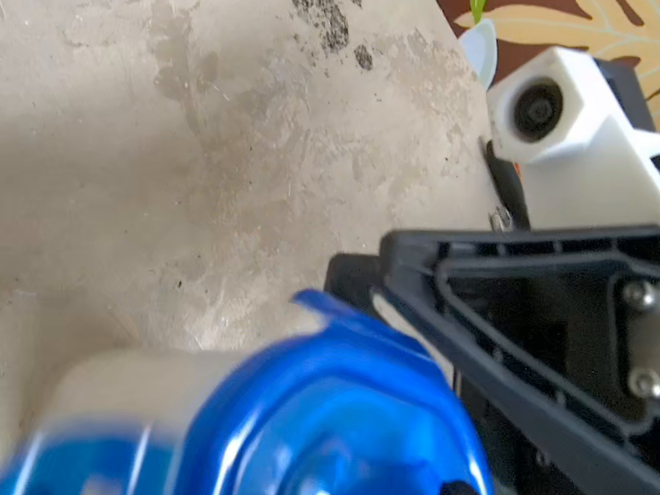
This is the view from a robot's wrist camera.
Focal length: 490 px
Prompt: Work out how far point x=71, y=367 is from the blue lid at x=272, y=483.
Response: ~6.0 in

Prompt: Please estimate how far point x=96, y=229 lies from point x=113, y=308.
Response: ~1.4 in

Prompt: Estimate the camera's range to the blue lid at x=272, y=483.
Response: ~3.1 in

Prompt: How much distance lies between point x=652, y=193 and point x=600, y=480, point to point?
Response: ~3.4 in

